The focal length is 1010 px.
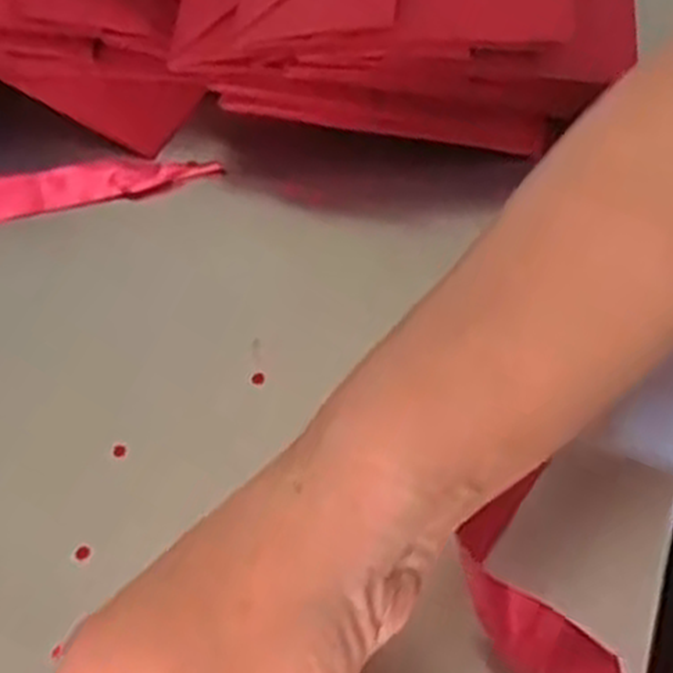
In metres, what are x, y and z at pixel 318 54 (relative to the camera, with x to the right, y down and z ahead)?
(-0.008, -0.115, 0.406)

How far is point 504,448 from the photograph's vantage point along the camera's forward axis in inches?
10.43

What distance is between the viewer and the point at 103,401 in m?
0.395

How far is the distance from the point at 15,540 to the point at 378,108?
0.216 metres

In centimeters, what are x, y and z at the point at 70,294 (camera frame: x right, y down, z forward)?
(-10.6, -1.8, 41.9)

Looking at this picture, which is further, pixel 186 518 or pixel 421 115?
pixel 421 115

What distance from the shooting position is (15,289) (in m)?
0.423

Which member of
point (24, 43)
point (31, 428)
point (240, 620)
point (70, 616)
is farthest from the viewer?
point (24, 43)

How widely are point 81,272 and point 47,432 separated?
0.067 meters

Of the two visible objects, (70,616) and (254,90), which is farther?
(254,90)

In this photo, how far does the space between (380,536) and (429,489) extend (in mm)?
17

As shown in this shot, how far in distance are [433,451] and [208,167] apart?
0.792 ft

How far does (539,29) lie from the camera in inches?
15.17

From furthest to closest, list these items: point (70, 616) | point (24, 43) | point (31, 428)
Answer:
point (24, 43)
point (31, 428)
point (70, 616)

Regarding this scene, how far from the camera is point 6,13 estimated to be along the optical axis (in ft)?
1.458

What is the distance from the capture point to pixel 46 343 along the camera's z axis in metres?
0.408

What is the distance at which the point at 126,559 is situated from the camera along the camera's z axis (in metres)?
0.367

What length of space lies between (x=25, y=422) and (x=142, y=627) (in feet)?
0.560

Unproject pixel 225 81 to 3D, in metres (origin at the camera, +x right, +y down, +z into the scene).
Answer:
(-0.047, -0.109, 0.428)

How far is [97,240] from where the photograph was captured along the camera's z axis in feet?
1.410

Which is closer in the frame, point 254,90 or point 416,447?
point 416,447

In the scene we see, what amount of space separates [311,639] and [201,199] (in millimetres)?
251

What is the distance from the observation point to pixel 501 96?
1.346 ft
